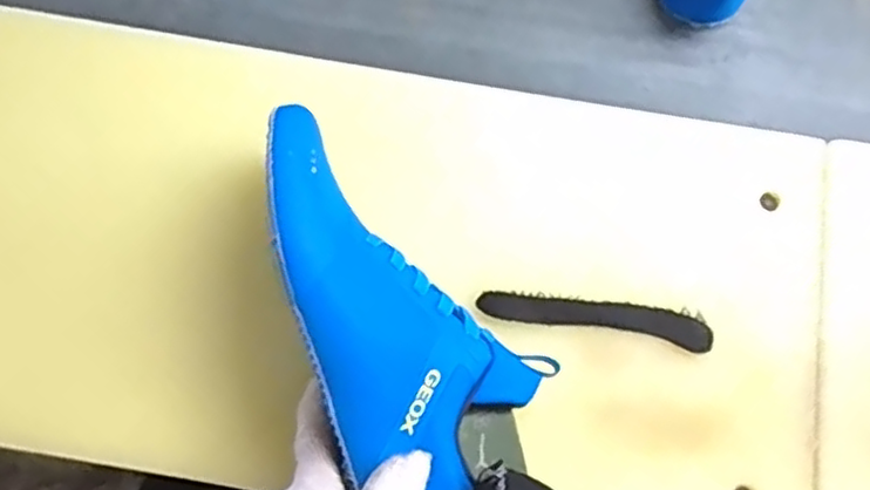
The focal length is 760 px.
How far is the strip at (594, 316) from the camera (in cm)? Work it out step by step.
Edge pixels: (479, 296), (714, 337)
Actual size ≈ 14.0 cm
Size in the image = √((714 - 479)² + (337 - 296)²) = 239 px
Depth = focal length × actual size / size in the image = 760 × 14.0 / 239 = 44.5 cm
